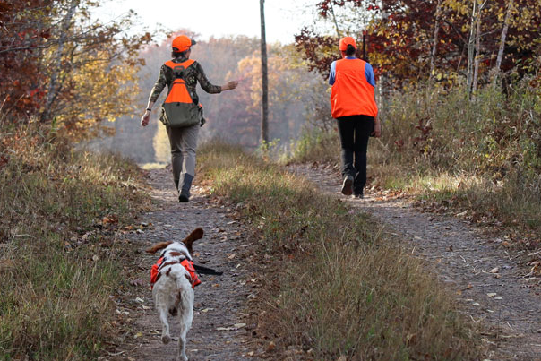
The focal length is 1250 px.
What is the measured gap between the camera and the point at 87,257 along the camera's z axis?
1185 cm

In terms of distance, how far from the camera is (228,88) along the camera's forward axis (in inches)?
625

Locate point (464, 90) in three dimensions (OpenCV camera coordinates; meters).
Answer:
(3.44, -1.59, 22.19)

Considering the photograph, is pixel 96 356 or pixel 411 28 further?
pixel 411 28

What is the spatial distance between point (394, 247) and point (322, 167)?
1780 cm

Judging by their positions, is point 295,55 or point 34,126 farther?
point 295,55

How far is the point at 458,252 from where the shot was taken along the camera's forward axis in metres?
13.6

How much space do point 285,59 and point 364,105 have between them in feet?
73.9

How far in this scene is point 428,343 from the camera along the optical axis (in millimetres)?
7599

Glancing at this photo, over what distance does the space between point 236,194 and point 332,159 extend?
1141 cm

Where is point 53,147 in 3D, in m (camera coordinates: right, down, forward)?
(-3.64, -0.55, 20.91)

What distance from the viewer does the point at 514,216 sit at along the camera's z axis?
14.9m

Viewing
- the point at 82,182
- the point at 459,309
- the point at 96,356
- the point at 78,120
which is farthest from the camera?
the point at 78,120

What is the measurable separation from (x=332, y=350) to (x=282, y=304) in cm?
159

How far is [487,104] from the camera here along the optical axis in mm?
19785

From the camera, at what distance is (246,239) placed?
46.0ft

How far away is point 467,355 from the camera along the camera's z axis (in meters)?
7.62

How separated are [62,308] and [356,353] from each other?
2392mm

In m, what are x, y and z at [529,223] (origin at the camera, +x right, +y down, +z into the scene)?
(2.95, 0.49, 14.22)

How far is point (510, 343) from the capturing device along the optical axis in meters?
8.70

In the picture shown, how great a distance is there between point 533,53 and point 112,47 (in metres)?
11.4

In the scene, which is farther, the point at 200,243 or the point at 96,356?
the point at 200,243

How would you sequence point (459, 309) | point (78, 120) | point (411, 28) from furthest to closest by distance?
point (78, 120), point (411, 28), point (459, 309)
